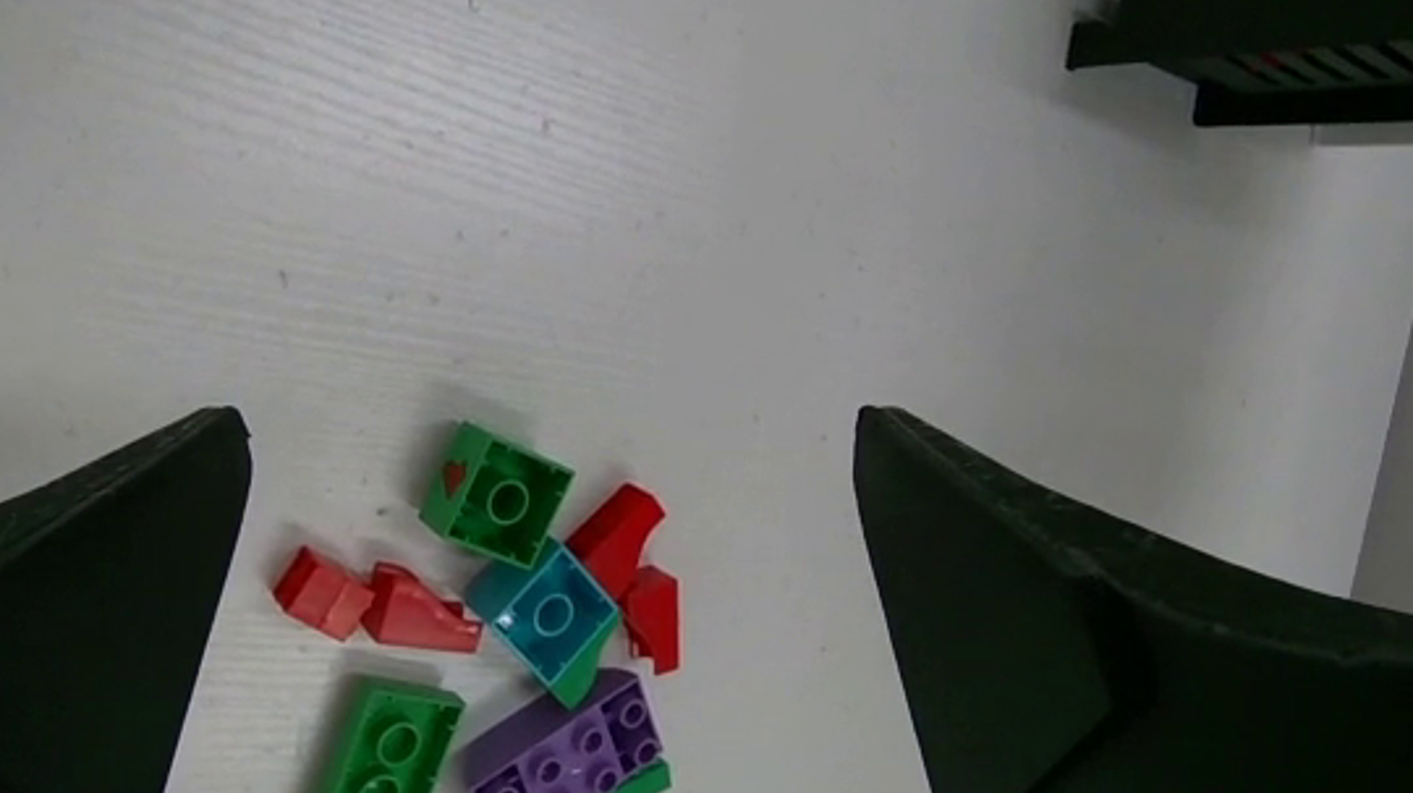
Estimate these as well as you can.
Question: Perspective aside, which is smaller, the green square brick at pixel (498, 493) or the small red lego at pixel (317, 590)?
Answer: the small red lego

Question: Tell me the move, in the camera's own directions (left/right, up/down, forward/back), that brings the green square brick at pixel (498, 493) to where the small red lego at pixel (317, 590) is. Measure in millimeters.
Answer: 46 mm left; 22 mm down; 26 mm back

